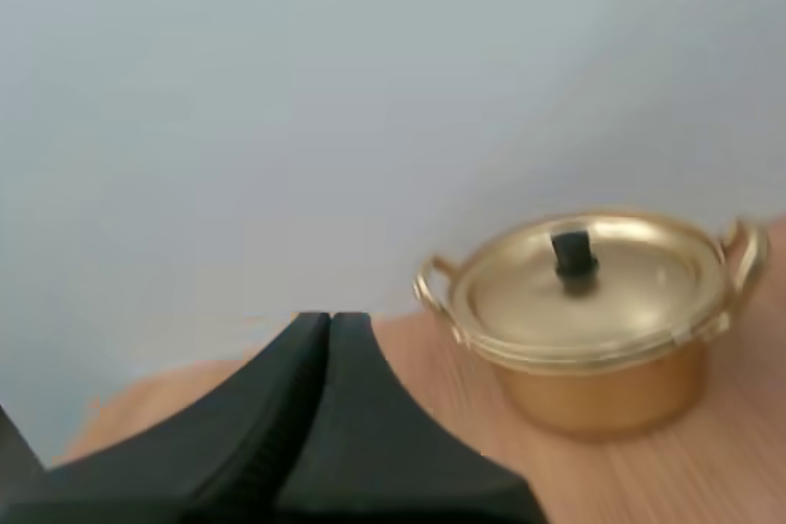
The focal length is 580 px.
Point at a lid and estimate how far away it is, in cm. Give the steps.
Pixel: (582, 289)
Opposite edges: (451, 307), (725, 273)
Size in the image = √((725 − 451)² + (307 − 273)²) = 276 px
True size ≈ 16.0 cm
Depth = focal length × true size / size in the image = 580 × 16.0 / 276 = 33.6 cm
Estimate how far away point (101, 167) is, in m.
0.49
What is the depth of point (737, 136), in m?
0.47
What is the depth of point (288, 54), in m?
0.46
